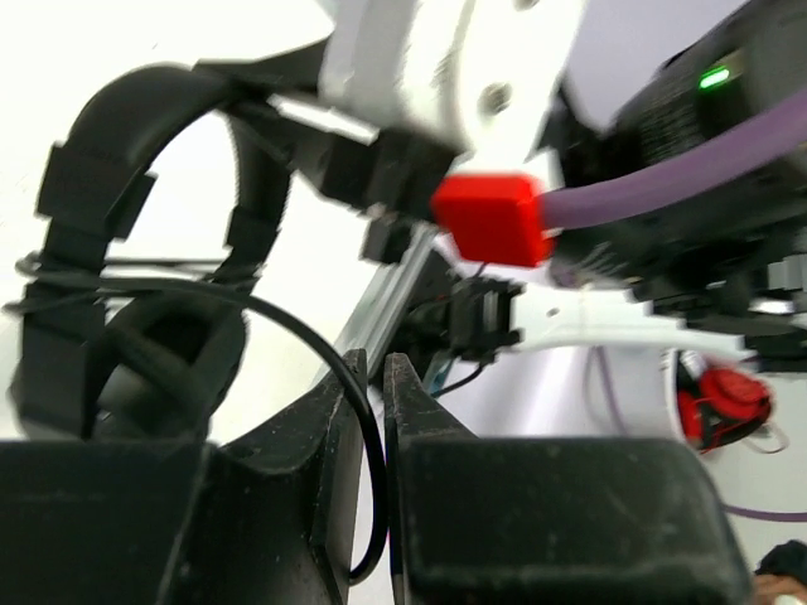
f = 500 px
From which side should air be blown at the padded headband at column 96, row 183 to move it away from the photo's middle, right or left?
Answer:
right
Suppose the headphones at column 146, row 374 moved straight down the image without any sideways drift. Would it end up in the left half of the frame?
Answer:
yes
